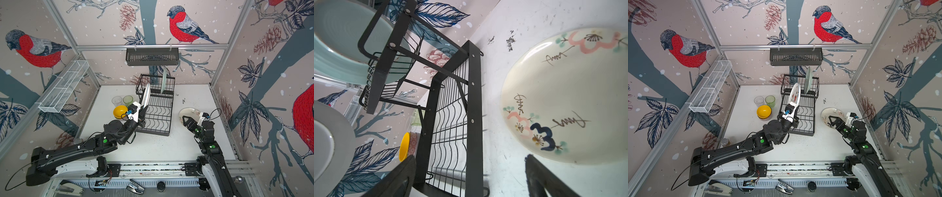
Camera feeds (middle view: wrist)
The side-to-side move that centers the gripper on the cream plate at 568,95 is 0.154 meters right.
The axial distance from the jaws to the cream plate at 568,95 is 0.090 meters.
